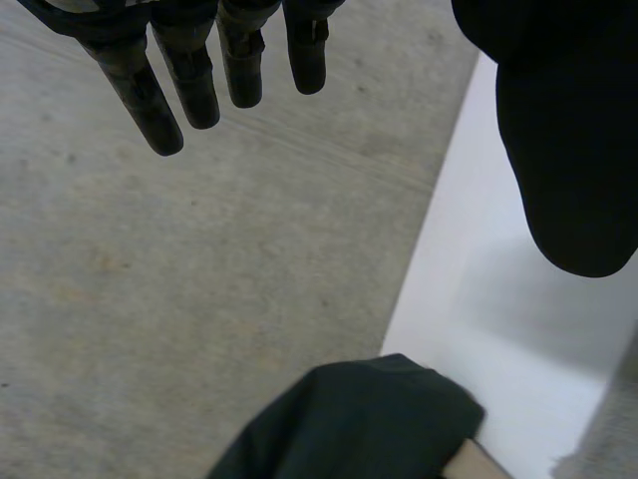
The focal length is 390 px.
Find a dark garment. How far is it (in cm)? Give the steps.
Pixel: (382, 418)
Edge pixels: (258, 416), (482, 416)
Span in the image = 482 - 258 = 224 px
Real span: about 17.1 cm
Depth = focal length * real span / span in the image = 390 * 17.1 / 224 = 29.8 cm
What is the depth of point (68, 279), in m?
0.519
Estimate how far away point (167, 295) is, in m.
0.533
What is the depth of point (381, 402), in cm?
29.9
